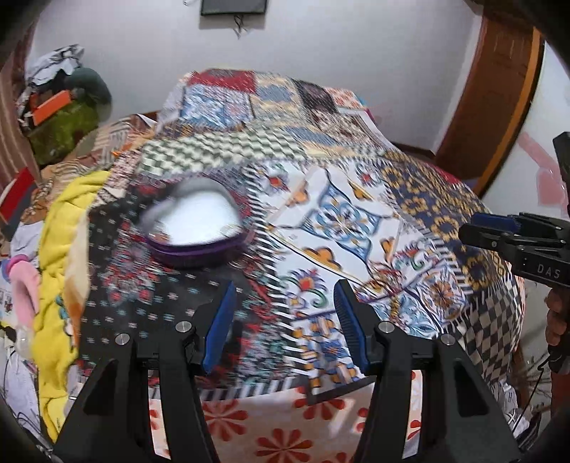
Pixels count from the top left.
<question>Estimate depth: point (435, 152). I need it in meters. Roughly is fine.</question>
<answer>About 1.86 m</answer>
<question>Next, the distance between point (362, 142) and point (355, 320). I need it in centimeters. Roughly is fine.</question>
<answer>About 63 cm</answer>
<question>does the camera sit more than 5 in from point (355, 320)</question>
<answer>No</answer>
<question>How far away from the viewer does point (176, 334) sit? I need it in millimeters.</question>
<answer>About 66 mm</answer>
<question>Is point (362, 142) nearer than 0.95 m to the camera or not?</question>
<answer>Yes</answer>
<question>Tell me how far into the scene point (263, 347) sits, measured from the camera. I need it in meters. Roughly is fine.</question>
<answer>About 0.14 m</answer>
